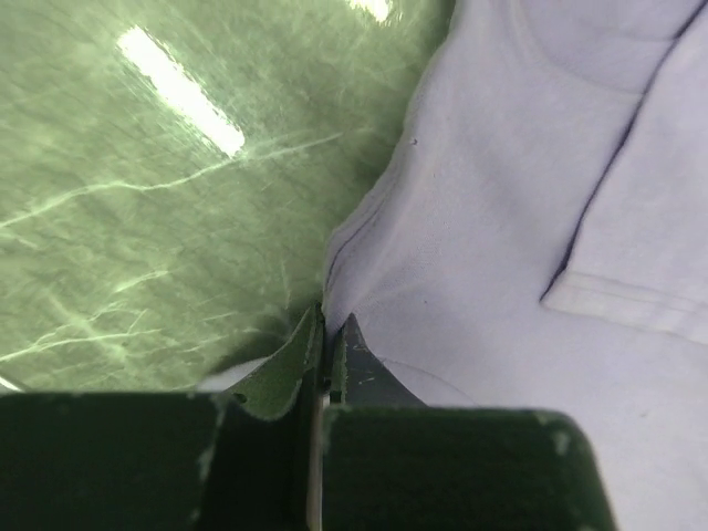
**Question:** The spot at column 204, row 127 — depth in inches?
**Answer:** That's 6.6 inches.

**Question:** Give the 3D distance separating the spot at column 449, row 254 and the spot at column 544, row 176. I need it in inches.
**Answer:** Estimated: 2.1 inches.

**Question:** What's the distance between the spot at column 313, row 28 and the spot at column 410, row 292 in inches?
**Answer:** About 4.7 inches, straight-line.

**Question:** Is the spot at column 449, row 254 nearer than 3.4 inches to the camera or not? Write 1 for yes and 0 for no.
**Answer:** 0

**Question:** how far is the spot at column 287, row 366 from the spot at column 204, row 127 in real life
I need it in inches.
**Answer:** They're about 4.5 inches apart.

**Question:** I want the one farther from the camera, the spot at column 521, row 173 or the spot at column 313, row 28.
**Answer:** The spot at column 521, row 173 is the more distant one.

